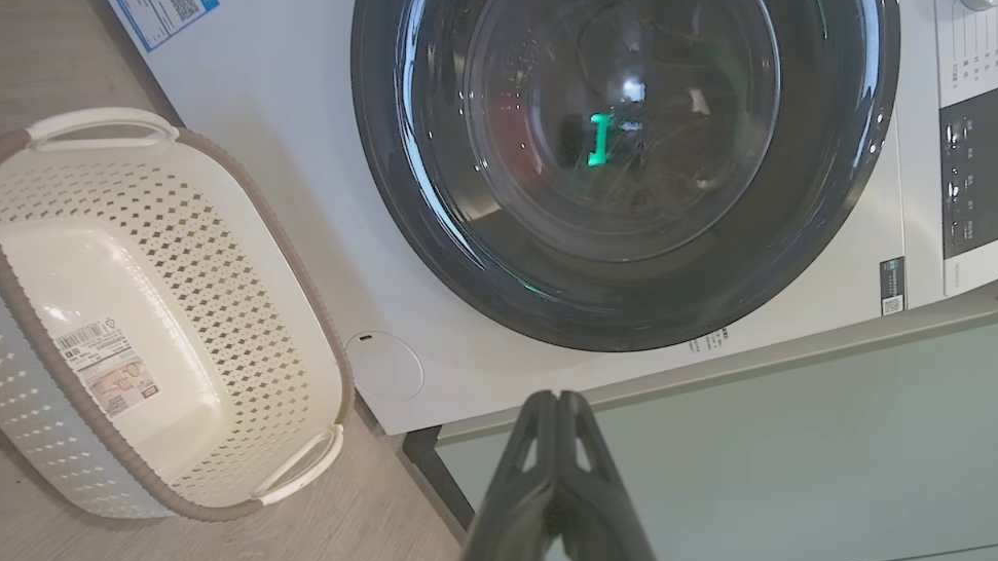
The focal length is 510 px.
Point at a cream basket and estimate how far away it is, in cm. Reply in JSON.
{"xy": [114, 290], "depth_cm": 45.9}
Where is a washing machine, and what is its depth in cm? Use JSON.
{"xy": [607, 187], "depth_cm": 53.7}
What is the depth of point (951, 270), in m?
0.52
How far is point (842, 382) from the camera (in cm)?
60.7
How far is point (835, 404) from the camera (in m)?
0.62
